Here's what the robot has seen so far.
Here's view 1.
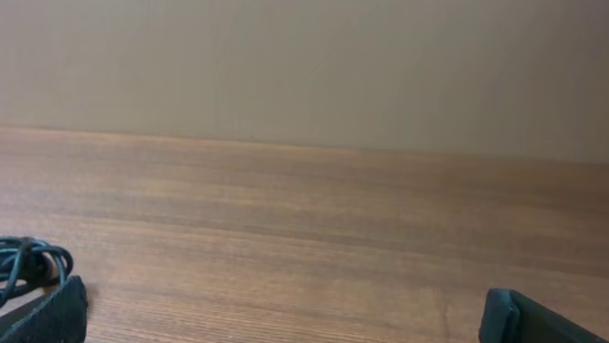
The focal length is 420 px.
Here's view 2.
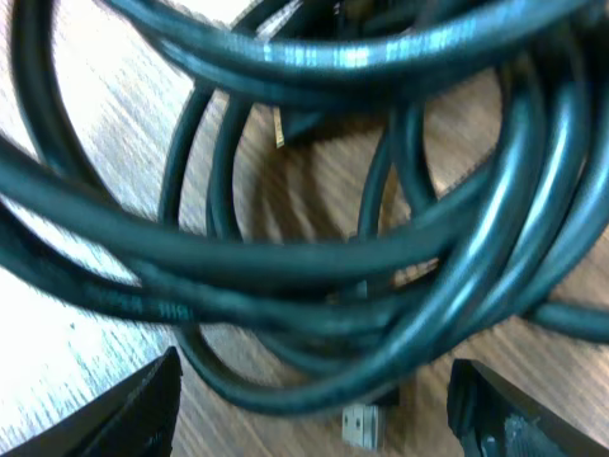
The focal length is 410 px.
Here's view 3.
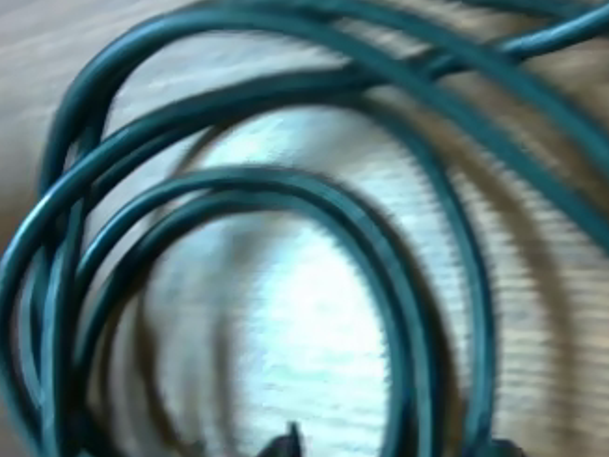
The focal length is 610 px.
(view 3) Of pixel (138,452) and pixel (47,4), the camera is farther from pixel (47,4).
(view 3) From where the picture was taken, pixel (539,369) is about 11.6 cm away.
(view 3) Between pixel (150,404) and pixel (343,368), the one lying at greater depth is pixel (150,404).
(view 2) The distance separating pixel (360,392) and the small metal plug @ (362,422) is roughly 5.3 cm.
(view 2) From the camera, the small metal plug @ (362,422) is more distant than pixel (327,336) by 4.5 cm.
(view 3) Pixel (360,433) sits 13.5 cm from the camera.
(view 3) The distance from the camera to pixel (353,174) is 15.0 cm.
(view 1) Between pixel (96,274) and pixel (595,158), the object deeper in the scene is pixel (595,158).
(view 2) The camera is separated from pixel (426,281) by 5.9 cm.
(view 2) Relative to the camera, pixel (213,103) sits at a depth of 13.7 cm.
